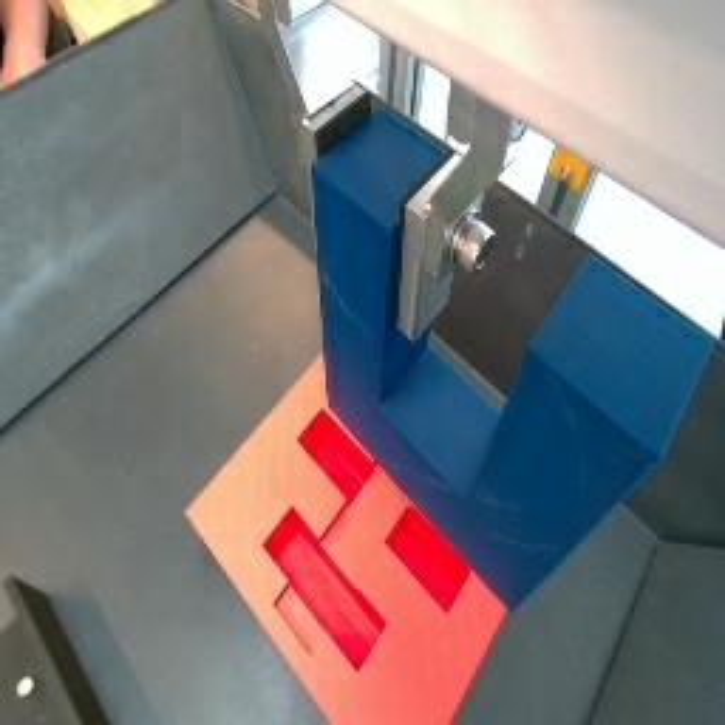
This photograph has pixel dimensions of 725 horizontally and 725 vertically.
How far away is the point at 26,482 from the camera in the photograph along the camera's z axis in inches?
16.95

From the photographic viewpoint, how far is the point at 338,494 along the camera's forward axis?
0.374 meters

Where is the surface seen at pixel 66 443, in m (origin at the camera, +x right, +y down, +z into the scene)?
(-0.295, 0.062, 0.448)

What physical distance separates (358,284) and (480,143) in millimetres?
49

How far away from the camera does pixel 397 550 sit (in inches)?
15.33

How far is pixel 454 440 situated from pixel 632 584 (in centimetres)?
34.4

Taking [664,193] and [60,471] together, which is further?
[60,471]

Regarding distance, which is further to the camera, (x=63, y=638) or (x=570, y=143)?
(x=63, y=638)

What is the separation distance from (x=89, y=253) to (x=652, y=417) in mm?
546

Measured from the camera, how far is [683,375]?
9.5 cm

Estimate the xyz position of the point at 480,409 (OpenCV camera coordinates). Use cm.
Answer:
(4.7, 1.3, 16.7)

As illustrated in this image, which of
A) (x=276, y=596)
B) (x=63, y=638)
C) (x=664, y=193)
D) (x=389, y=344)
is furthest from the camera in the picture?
(x=63, y=638)

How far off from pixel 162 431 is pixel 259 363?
11.2cm

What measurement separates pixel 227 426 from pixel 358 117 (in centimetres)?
36.7

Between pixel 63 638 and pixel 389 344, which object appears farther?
pixel 63 638

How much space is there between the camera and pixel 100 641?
372 millimetres

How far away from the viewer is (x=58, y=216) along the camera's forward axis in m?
0.475

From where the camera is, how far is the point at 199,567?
398 millimetres

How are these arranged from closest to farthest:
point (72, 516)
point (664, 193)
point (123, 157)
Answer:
1. point (664, 193)
2. point (72, 516)
3. point (123, 157)

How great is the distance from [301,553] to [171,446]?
0.533 feet

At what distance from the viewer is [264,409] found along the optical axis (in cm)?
46.7

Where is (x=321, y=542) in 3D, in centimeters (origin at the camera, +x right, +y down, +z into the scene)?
(-2.7, 11.2, 36.5)

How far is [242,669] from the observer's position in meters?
0.364
